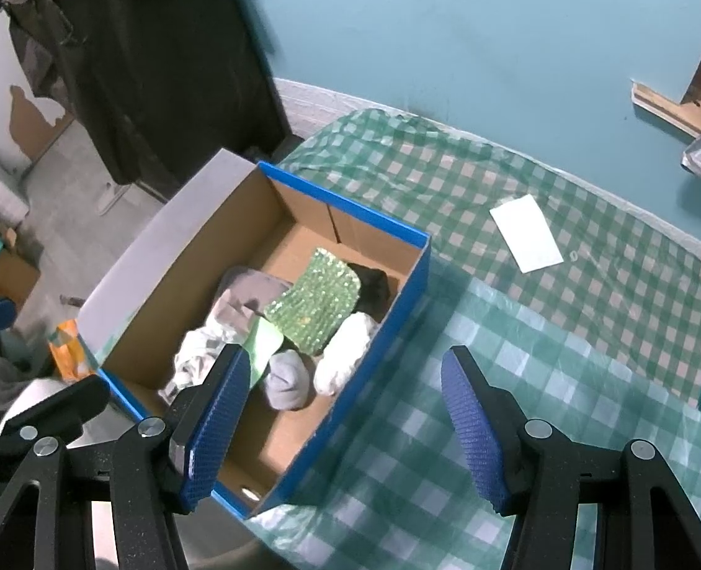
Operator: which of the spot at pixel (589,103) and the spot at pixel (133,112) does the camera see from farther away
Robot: The spot at pixel (133,112).
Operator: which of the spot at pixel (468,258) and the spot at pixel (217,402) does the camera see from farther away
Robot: The spot at pixel (468,258).
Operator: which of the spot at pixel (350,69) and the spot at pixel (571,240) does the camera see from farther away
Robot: The spot at pixel (350,69).
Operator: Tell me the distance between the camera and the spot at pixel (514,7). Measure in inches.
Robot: 20.9 in.
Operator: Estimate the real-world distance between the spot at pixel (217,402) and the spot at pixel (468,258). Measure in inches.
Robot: 31.6 in.
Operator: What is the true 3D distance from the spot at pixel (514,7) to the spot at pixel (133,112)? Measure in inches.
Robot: 35.2 in.
